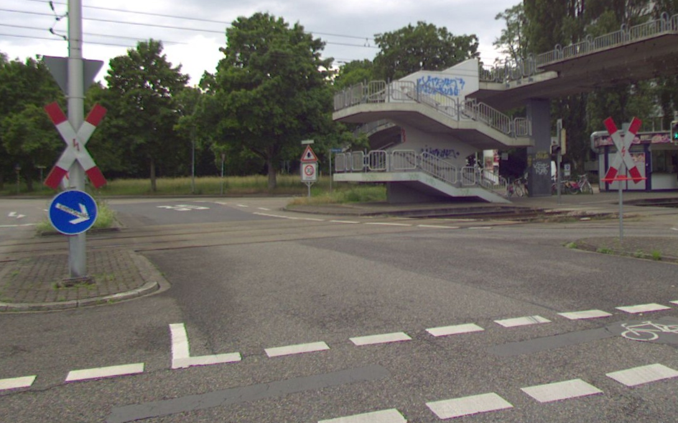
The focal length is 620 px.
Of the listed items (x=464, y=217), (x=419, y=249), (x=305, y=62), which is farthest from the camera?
(x=305, y=62)

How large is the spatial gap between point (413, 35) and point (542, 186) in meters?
28.3

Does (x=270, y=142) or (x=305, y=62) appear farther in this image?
(x=270, y=142)

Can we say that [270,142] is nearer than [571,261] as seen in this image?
No

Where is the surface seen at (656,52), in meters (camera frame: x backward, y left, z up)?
(-21.29, -11.71, 5.69)

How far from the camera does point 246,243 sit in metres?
16.0

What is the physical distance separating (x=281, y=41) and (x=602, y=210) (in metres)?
27.3

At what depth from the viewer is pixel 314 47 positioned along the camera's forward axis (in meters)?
48.5

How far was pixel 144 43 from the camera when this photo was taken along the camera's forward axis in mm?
52359

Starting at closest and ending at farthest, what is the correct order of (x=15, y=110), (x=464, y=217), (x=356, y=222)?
(x=356, y=222) → (x=464, y=217) → (x=15, y=110)

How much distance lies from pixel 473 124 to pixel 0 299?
21.5 metres

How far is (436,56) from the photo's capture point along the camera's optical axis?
5431cm

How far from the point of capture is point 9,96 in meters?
65.7

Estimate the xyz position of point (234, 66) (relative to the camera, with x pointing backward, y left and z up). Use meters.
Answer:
(-47.97, 7.85, 10.77)

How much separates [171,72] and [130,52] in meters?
3.71

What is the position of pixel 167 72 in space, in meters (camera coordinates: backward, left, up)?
(-53.56, 14.18, 11.41)

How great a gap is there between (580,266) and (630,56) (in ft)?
55.6

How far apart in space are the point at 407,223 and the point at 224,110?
26.6 meters

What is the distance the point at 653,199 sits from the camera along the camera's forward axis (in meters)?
28.8

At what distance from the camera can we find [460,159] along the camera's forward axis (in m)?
29.5

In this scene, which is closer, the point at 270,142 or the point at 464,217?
the point at 464,217

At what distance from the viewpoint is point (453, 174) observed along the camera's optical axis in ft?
96.4

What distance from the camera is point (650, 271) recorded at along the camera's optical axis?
8.35 metres
